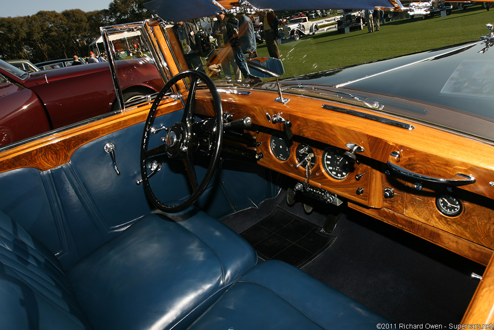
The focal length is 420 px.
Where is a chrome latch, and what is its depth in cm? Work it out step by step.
Location: (112, 153)
Endpoints: (108, 142), (118, 174)
Apparent size = sqrt((118 - 108)**2 + (174 - 142)**2) = 34 px
Actual size ~ 11.1 cm
Distance from the camera = focal length * actual size / apparent size = 420 * 11.1 / 34 = 137.1 cm
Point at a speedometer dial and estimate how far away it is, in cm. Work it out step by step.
Location: (335, 164)
Endpoints: (327, 149), (343, 179)
Apparent size = sqrt((343 - 327)**2 + (179 - 149)**2) = 34 px
Actual size ~ 9.7 cm
Distance from the camera = focal length * actual size / apparent size = 420 * 9.7 / 34 = 119.8 cm
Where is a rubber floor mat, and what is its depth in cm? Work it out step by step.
Location: (287, 238)
Endpoints: (240, 234), (331, 244)
Apparent size = sqrt((331 - 240)**2 + (244 - 234)**2) = 92 px
Actual size ~ 35.8 cm
Distance from the camera = focal length * actual size / apparent size = 420 * 35.8 / 92 = 163.4 cm
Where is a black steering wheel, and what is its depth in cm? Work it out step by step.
Location: (186, 140)
Endpoints: (170, 212), (200, 71)
Apparent size = sqrt((200 - 170)**2 + (212 - 71)**2) = 144 px
Actual size ~ 43.4 cm
Distance from the camera = focal length * actual size / apparent size = 420 * 43.4 / 144 = 126.6 cm
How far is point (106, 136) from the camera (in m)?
1.380
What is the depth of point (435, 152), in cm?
91.9
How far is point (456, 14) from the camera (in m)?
1.115
